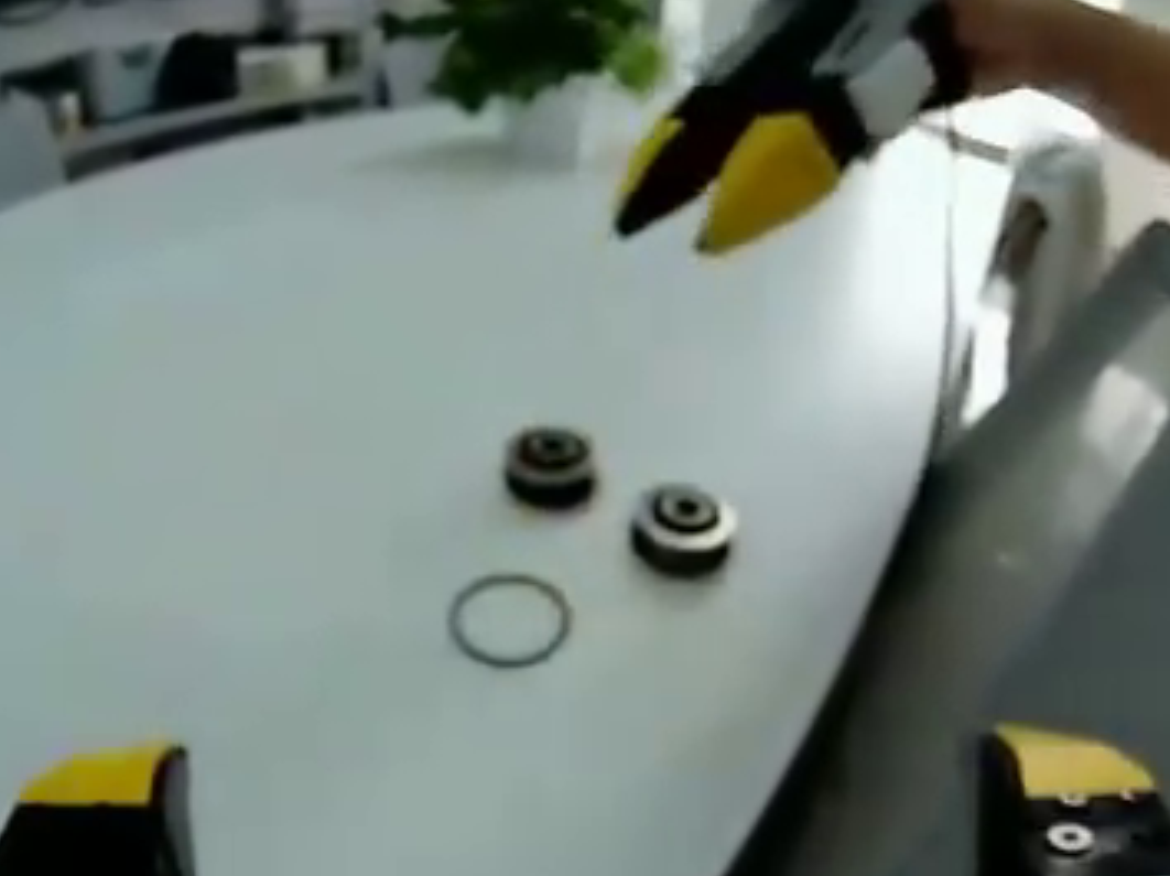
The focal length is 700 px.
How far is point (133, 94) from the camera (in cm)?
180.5
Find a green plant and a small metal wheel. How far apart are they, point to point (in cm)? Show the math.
Green plant: pixel (523, 31), depth ≈ 79.6 cm
Small metal wheel: pixel (685, 533), depth ≈ 27.4 cm
Gap in the image plane ≈ 55.2 cm
Depth gap = 79.6 - 27.4 = 52.2 cm
Distance = √(gap in the image plane² + depth gap²) = √(55.2² + 52.2²) = 76.0 cm
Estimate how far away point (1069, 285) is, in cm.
81.2
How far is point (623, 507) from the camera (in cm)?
31.3
